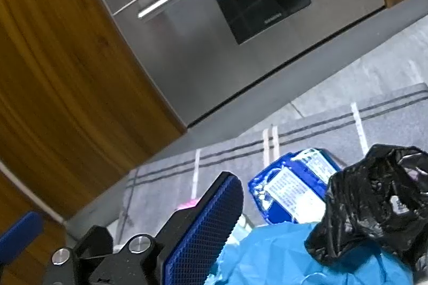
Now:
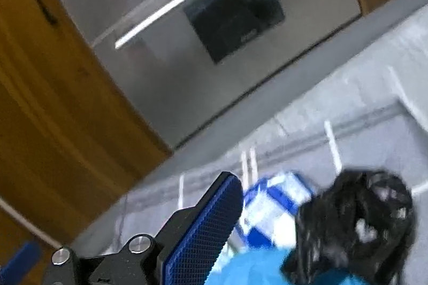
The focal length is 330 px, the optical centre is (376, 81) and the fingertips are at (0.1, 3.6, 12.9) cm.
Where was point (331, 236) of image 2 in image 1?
[364, 209]
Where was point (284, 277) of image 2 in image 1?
[309, 252]
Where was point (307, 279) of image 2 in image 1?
[336, 252]
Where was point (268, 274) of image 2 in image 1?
[291, 249]
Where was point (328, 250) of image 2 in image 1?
[362, 222]
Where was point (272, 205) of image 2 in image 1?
[296, 180]
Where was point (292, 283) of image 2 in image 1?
[318, 258]
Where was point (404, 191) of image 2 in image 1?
out of view
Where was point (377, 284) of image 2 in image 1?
[407, 262]
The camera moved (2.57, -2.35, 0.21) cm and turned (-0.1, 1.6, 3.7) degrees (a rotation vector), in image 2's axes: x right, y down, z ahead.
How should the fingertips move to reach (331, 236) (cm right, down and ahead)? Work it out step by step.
In image 1: (364, 209)
Lens distortion: too large to triangulate
Depth ~ 22.9 cm
Right of the camera ~ -3.4 cm
Down from the camera ~ 11.8 cm
Offset = (right, down, depth) - fingertips = (-3.4, 11.8, 22.9) - (0.1, 3.6, 12.9) = (-3.5, 8.2, 10.0) cm
Between the fingers? no
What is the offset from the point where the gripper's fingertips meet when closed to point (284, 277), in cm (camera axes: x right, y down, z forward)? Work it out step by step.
In image 1: (309, 252)
Lens distortion: too large to triangulate
Depth ~ 23.9 cm
Right of the camera ~ -7.9 cm
Down from the camera ~ 16.8 cm
Offset = (right, down, depth) - fingertips = (-7.9, 16.8, 23.9) - (0.1, 3.6, 12.9) = (-8.0, 13.2, 11.0) cm
Between the fingers? no
